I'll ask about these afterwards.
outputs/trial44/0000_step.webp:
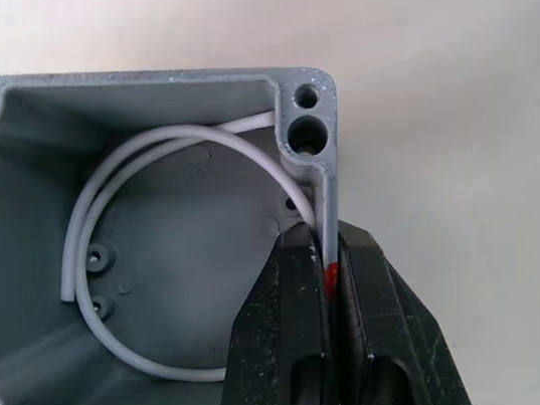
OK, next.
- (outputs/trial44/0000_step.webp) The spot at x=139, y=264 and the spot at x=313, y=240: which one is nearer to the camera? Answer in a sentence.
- It looks like the spot at x=313, y=240 is nearer.
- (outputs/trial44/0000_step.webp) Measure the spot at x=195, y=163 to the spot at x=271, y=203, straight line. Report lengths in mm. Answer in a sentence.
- That's roughly 24 mm.
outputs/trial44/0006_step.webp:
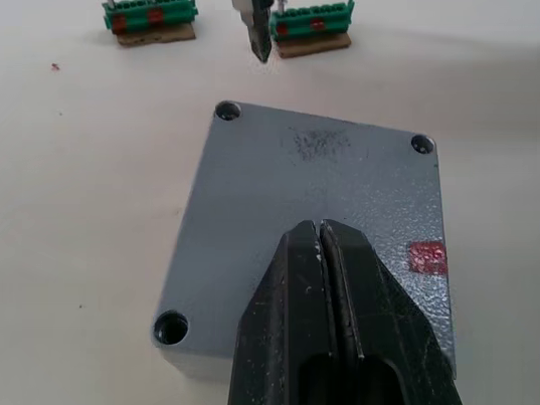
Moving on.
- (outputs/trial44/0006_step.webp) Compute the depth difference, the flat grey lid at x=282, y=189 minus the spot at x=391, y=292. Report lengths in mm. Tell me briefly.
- 41 mm farther.
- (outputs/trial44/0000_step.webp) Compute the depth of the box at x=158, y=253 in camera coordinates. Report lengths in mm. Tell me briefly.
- Roughly 111 mm.
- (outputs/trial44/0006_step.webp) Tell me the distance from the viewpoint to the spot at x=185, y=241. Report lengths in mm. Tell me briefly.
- Approximately 99 mm.
